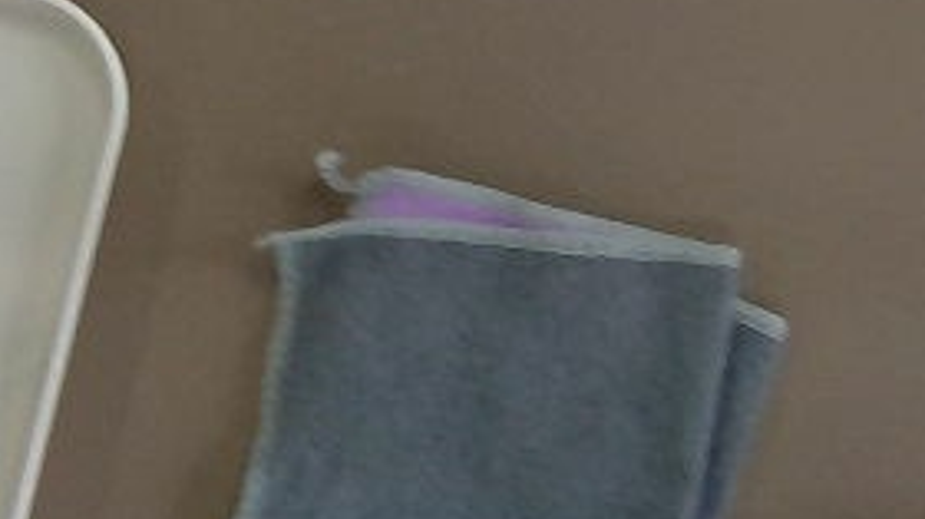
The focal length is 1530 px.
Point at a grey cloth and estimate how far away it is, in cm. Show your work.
Location: (517, 388)
Edges: (269, 376), (726, 499)
Size in pixels = √((726 − 269)² + (499 − 376)²) = 473 px
Actual size ≈ 12.8 cm
Depth = focal length × actual size / size in pixels = 1530 × 12.8 / 473 = 41.4 cm
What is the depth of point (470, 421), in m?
0.414
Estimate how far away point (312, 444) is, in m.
0.414
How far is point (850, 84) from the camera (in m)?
0.431
